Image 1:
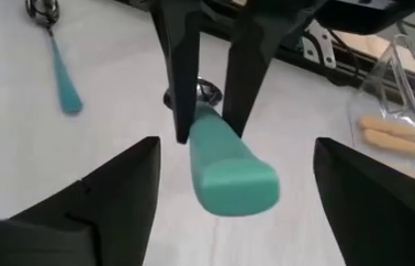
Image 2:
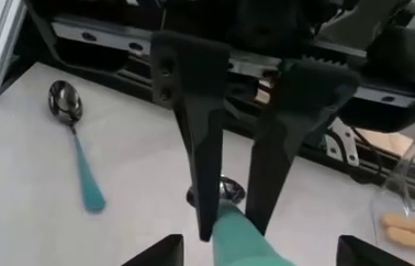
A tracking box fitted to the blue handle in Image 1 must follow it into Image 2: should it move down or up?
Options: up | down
down
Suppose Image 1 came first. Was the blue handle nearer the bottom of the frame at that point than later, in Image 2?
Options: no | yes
no
